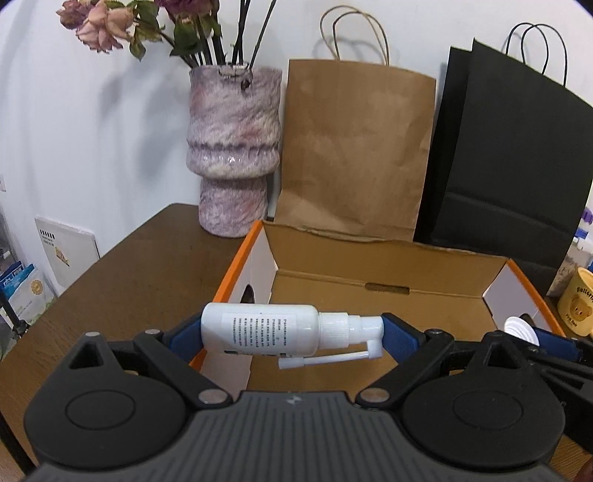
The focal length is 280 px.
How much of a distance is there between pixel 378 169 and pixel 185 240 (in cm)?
28.5

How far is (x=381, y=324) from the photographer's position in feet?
0.437

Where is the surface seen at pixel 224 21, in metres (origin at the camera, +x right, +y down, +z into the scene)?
(-0.113, -0.361, 0.321)

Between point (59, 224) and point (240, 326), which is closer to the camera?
point (240, 326)

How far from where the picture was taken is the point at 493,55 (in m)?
0.198

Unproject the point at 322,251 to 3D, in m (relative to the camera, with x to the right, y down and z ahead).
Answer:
(0.030, 0.004, 0.310)

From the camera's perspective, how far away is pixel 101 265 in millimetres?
306

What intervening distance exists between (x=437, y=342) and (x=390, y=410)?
0.041 metres

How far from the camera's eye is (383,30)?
0.279 m

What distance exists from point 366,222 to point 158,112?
0.421 metres

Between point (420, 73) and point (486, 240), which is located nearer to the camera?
point (420, 73)

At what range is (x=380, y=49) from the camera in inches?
12.21

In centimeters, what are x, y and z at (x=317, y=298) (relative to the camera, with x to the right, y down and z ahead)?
(2.5, 5.6, 30.1)

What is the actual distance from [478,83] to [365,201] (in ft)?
0.711

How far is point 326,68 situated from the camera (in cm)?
30.7

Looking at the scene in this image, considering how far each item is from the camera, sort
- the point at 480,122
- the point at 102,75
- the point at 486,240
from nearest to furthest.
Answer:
1. the point at 480,122
2. the point at 486,240
3. the point at 102,75

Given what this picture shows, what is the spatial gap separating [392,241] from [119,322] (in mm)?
306

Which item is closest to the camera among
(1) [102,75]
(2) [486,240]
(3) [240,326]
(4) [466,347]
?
(4) [466,347]

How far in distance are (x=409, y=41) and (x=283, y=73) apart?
196mm

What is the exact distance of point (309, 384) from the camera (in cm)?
21.3

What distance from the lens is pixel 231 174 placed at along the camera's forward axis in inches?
12.90

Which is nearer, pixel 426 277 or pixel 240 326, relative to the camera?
pixel 240 326

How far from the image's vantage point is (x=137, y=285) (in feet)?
0.941
